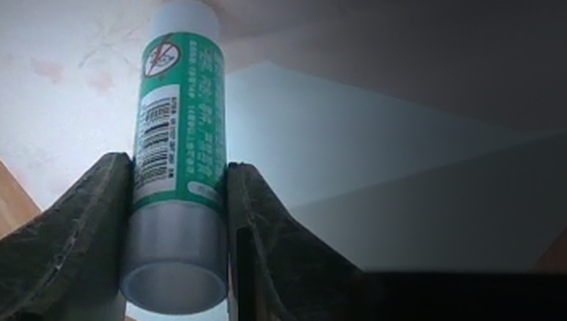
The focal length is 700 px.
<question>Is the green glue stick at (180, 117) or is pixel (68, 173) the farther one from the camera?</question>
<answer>pixel (68, 173)</answer>
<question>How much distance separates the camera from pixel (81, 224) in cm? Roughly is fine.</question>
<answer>~10 cm</answer>
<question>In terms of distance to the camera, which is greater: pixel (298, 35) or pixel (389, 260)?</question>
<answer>pixel (389, 260)</answer>
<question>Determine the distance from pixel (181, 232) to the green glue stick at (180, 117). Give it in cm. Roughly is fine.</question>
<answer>~3 cm</answer>
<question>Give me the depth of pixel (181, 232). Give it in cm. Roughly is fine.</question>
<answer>~12 cm</answer>
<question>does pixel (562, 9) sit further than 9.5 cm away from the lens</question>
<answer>yes</answer>
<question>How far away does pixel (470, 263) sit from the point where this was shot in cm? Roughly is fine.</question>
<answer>~23 cm</answer>
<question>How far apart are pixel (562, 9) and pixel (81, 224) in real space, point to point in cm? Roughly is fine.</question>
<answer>~13 cm</answer>
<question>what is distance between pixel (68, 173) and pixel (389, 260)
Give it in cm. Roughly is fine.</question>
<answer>~10 cm</answer>
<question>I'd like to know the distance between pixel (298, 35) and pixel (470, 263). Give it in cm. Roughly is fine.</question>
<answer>~10 cm</answer>
